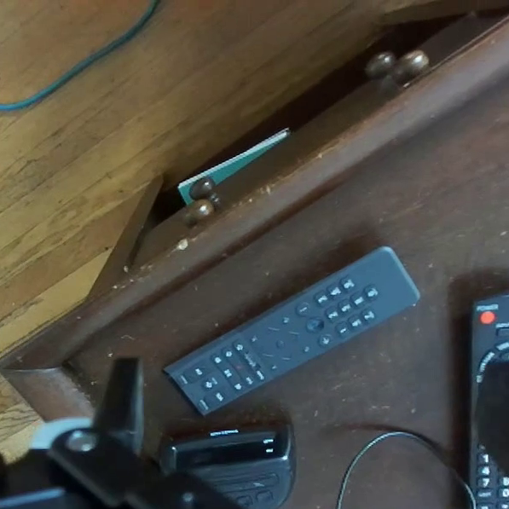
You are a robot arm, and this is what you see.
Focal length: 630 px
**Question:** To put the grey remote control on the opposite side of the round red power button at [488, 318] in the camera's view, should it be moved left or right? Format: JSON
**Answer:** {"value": "right"}

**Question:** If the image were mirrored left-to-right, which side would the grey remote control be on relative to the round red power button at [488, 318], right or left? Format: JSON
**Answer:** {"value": "right"}

